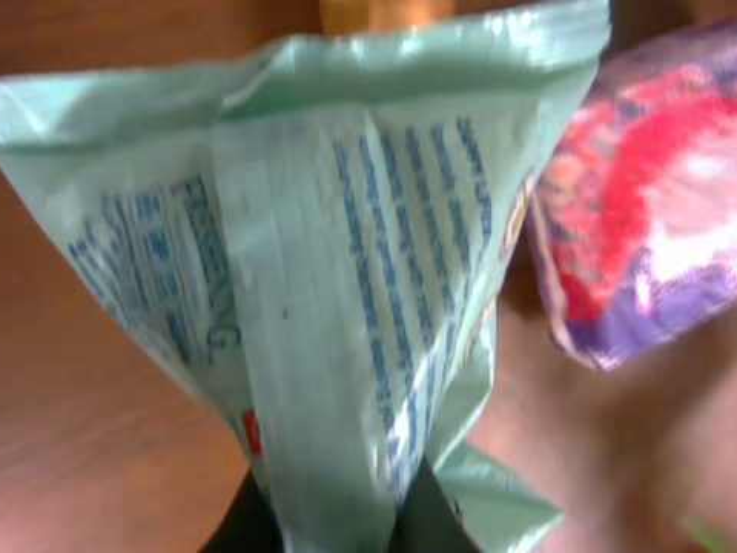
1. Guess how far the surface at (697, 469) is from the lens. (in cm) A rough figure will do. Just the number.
37
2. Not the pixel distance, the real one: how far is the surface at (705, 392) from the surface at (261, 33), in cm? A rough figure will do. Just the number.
35
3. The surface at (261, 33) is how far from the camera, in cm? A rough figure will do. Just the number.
20
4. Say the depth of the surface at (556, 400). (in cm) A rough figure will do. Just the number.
30
